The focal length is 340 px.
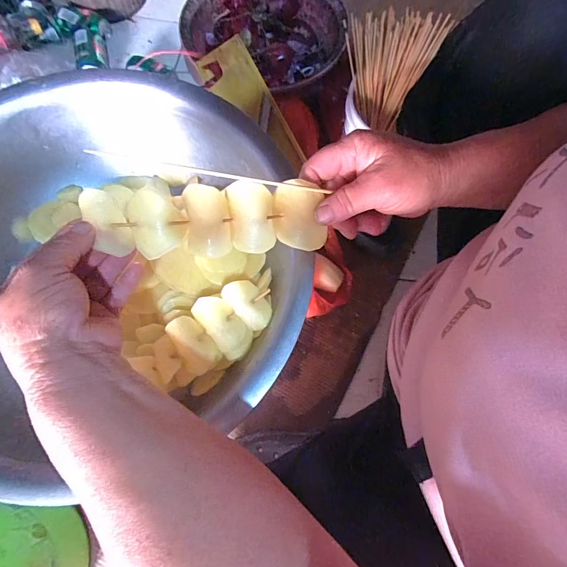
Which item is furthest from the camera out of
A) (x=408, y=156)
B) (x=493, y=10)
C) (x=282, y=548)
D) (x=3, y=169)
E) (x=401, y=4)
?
(x=401, y=4)

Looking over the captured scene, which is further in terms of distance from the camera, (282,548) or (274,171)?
(274,171)

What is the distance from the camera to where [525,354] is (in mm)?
148

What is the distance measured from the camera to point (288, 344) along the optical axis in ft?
1.02

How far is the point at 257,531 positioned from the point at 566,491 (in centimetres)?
13.2

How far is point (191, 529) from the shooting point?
0.540 ft

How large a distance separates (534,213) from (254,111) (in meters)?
0.57

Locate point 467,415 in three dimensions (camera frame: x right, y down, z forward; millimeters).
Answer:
(85, 60, 160)

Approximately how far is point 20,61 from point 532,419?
0.92 m

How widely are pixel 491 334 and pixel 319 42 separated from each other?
83.0 cm

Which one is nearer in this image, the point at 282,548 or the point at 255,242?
the point at 282,548

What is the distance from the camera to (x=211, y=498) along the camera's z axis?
0.18 m

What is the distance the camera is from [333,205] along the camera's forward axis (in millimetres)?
275

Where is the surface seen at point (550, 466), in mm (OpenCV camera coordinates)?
(95, 65, 123)

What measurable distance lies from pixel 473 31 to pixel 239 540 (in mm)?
446

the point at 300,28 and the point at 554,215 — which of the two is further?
the point at 300,28

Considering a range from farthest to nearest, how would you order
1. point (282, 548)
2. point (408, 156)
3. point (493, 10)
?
point (493, 10) → point (408, 156) → point (282, 548)

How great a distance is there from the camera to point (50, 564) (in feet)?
1.46

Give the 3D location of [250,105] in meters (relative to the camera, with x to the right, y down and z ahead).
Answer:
(-0.061, -0.334, 0.639)

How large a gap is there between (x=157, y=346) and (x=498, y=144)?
359mm

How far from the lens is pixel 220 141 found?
392 millimetres

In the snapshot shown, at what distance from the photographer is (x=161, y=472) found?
0.591ft

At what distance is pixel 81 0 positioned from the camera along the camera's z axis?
2.513 ft
